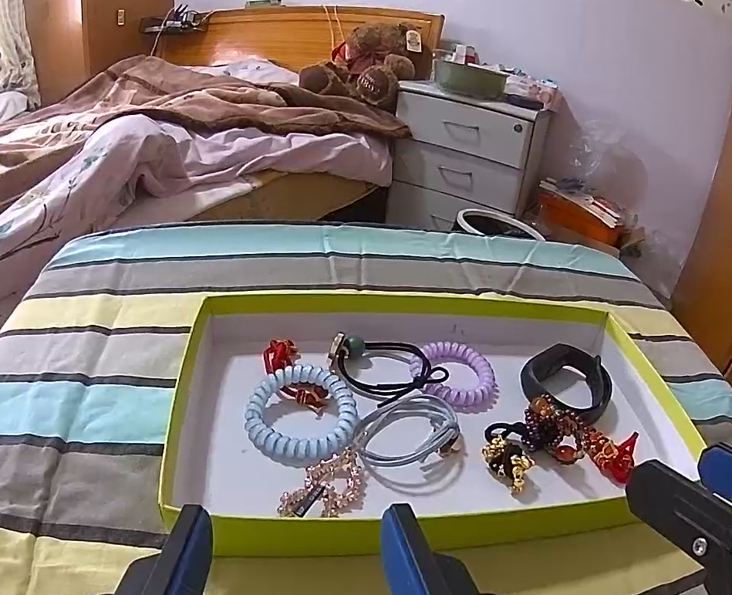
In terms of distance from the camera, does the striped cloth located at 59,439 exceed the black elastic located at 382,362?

no

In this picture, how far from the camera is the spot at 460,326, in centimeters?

I'd say 31 cm.

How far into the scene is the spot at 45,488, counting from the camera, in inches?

Around 7 in.

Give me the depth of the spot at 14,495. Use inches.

The spot at 14,495 sits about 6 in away.

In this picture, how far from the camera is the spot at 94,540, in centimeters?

15 cm, roughly.

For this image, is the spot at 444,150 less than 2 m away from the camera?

yes

